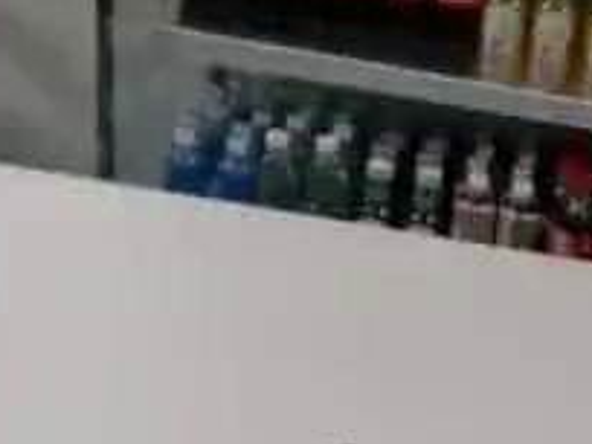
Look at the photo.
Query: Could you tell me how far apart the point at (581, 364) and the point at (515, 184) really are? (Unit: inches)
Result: My estimate is 35.4 inches.
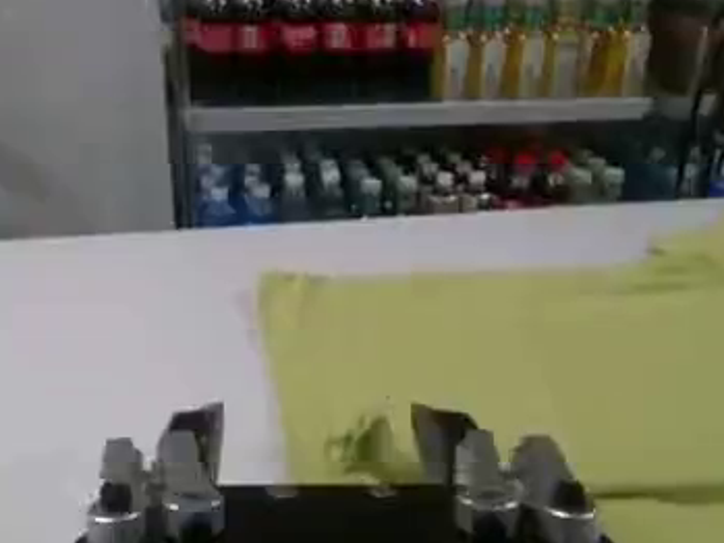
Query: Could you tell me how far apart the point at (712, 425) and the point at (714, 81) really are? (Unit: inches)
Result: My estimate is 45.3 inches.
